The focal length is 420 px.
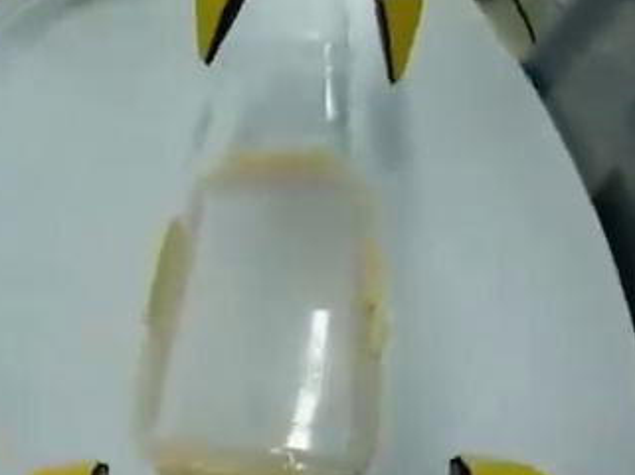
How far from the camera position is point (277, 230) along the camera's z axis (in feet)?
0.787

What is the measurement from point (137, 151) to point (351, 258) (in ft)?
0.585

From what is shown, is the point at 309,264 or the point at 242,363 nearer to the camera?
the point at 242,363

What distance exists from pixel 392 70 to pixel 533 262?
13.7 centimetres

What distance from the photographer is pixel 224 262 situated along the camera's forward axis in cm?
22.5

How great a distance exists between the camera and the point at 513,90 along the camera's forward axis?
1.157 feet

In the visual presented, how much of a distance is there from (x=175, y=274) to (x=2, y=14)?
89.7 centimetres

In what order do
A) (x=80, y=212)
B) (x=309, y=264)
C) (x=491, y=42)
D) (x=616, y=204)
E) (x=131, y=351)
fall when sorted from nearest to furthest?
(x=131, y=351)
(x=309, y=264)
(x=80, y=212)
(x=616, y=204)
(x=491, y=42)

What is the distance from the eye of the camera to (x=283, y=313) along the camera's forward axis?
0.207 m

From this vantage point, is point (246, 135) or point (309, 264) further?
point (246, 135)

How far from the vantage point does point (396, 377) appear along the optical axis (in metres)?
0.187

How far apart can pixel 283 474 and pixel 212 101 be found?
0.278 metres

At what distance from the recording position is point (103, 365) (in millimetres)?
185

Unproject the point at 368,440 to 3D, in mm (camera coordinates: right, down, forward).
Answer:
(24, 88, 168)

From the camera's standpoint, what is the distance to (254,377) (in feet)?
0.609

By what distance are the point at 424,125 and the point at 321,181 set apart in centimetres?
10.2

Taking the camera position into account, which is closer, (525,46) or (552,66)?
(552,66)

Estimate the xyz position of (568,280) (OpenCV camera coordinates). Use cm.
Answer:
(15.4, 2.3, 22.2)

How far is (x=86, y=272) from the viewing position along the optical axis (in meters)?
0.220

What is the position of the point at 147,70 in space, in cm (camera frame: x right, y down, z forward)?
(-16.3, -16.8, 36.7)

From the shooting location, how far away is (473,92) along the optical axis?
1.130ft

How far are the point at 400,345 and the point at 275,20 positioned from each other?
1.277 ft

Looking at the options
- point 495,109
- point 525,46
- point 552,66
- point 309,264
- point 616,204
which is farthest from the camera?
point 525,46
